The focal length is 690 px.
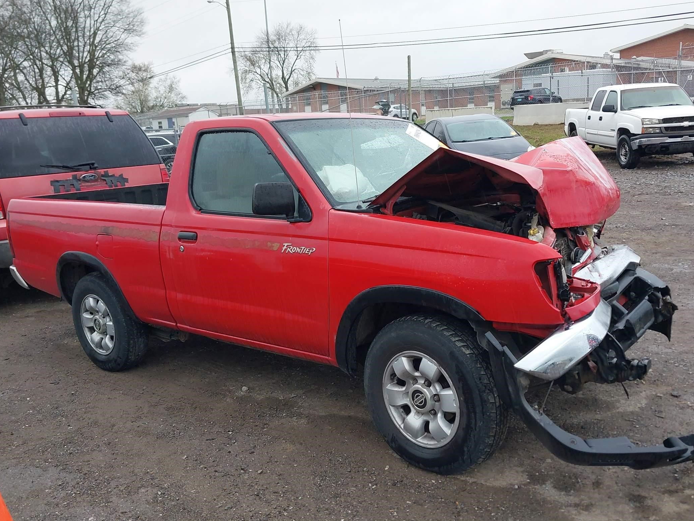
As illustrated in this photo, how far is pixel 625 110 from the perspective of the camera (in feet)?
52.9

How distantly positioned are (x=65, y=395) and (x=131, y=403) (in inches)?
24.6

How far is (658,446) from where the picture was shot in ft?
9.97

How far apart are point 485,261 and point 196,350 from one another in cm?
348

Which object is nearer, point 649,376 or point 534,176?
point 534,176

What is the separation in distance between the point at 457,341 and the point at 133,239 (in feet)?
8.91

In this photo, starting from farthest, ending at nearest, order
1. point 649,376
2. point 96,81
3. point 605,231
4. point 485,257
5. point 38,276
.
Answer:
1. point 96,81
2. point 605,231
3. point 38,276
4. point 649,376
5. point 485,257

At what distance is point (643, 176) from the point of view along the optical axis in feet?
48.3

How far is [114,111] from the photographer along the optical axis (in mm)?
8106

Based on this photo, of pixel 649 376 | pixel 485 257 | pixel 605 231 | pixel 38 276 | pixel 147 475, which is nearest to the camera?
pixel 485 257

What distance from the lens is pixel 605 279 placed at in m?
3.83

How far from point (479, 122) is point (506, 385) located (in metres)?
12.3

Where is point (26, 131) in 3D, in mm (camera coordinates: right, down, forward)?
(-3432, -1380, 7478)

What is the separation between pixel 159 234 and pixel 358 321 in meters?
1.76

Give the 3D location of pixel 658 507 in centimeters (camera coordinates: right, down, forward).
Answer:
(149, 118, 323)

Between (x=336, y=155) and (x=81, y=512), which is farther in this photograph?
(x=336, y=155)

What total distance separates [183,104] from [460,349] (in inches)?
3035

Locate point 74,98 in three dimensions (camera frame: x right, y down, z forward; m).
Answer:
(-18.79, -11.17, 48.06)

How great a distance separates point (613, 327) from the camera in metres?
3.58

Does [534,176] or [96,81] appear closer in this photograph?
[534,176]

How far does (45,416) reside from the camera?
4884 millimetres

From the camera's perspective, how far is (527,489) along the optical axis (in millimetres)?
3490

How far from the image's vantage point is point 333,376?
5.23 meters
